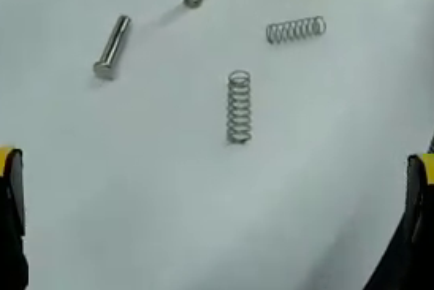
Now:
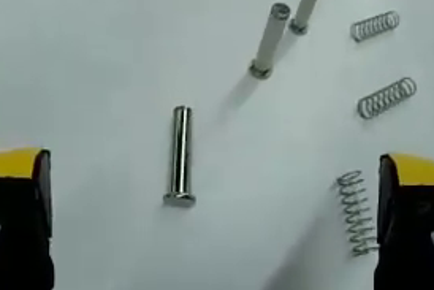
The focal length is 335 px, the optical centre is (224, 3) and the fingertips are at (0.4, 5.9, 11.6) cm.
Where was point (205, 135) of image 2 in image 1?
[136, 39]
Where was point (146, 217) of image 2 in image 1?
[80, 91]
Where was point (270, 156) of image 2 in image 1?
[181, 57]
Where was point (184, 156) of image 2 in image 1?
[116, 44]
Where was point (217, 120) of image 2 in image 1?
[147, 32]
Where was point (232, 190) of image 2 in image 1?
[146, 78]
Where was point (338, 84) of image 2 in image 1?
[256, 18]
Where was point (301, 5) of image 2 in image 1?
out of view
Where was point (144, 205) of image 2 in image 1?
[81, 81]
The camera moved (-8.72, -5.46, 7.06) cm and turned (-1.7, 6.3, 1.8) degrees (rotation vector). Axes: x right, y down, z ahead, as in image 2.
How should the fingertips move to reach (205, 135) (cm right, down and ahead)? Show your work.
Same point in image 1: (136, 39)
Lens distortion: small
Corrected for the turn = (136, 39) rotated by (1.7, -6.3, -1.8) degrees = (97, 33)
Shift in x = 97 − 205 = -108 px
Pixels from centre = 97 − 224 = -127 px
Depth = (focal length × move right − pixels from centre × move ahead) / shift = (335 × (-8.72) − (-127) × 7.06) / (-108) = (-2921.2 − (-896.62)) / (-108) = -2024.58 / (-108) = 18.7 cm
Right of the camera ≈ -1.1 cm
Down from the camera ≈ 7.8 cm
From the fingertips = (right, down, depth) − fingertips = (-1.1, 7.8, 18.7) − (0.4, 5.9, 11.6) = (-1.5, 1.9, 7.1) cm
If I closed now, would that point be between the fingertips? no
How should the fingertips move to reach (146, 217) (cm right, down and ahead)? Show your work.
Same point in image 1: (80, 91)
Lens distortion: too large to triangulate
Depth by eye ≈ 14.6 cm
Right of the camera ≈ -4.1 cm
Down from the camera ≈ 11.2 cm
From the fingertips = (right, down, depth) − fingertips = (-4.1, 11.2, 14.6) − (0.4, 5.9, 11.6) = (-4.5, 5.3, 3.0) cm
If I closed now, would that point be between the fingertips? no
